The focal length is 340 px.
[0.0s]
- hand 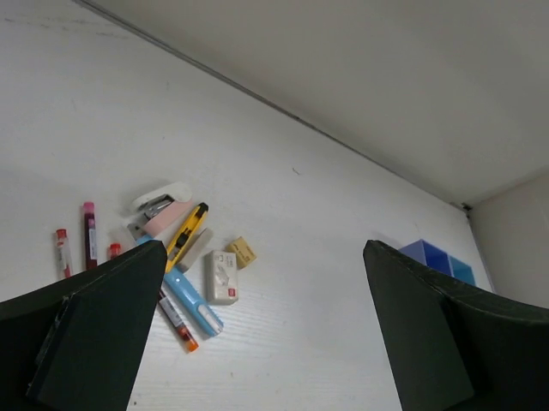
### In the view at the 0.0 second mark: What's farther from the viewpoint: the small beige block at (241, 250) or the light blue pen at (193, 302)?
The small beige block.

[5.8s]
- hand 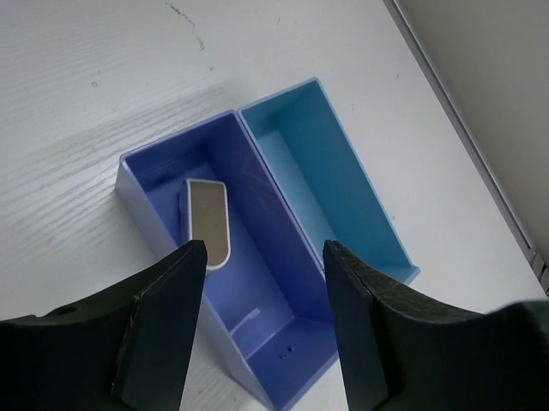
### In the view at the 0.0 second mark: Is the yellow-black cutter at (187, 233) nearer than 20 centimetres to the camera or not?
No.

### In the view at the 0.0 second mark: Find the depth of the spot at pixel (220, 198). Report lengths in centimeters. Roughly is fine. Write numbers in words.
Forty-three centimetres.

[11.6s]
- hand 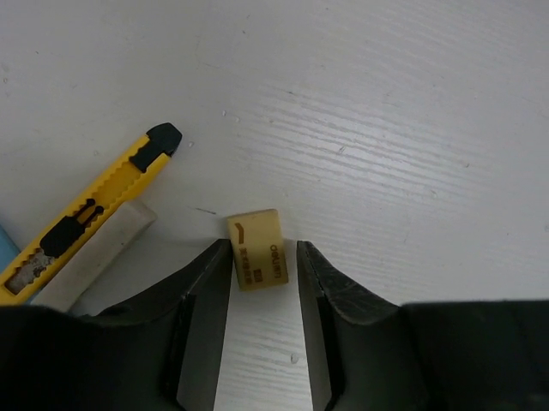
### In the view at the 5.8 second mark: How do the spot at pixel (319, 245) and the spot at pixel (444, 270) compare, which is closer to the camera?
The spot at pixel (319, 245).

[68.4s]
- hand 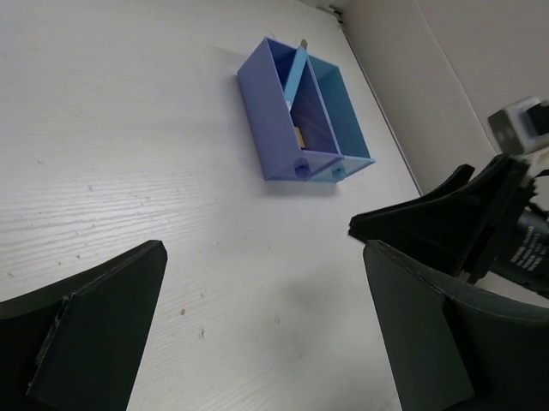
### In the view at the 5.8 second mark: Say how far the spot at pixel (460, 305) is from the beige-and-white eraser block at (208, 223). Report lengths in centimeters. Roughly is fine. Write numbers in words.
Thirty-three centimetres.

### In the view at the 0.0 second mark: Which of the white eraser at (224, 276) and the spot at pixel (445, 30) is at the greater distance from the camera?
The spot at pixel (445, 30).

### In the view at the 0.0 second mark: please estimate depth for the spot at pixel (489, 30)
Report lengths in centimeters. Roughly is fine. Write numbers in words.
Forty-nine centimetres.

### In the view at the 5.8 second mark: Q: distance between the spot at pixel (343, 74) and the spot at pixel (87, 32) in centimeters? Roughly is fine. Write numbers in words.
Twenty-four centimetres.

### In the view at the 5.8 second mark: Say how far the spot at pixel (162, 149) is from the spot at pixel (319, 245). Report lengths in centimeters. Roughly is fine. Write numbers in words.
Sixteen centimetres.

